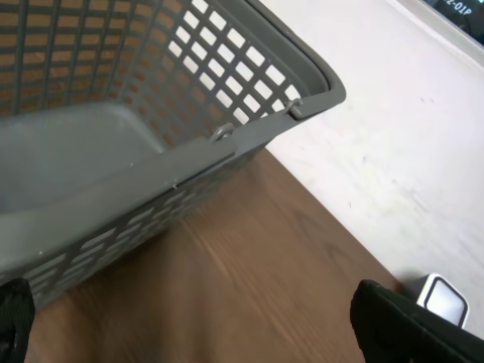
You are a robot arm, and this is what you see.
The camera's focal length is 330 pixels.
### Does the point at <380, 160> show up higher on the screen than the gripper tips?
Yes.

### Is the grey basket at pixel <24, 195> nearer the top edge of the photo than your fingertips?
Yes.

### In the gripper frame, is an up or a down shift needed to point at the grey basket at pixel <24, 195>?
down

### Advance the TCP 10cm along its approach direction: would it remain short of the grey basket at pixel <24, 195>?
Yes.

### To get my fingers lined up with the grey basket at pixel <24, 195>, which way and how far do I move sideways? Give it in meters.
left 0.193

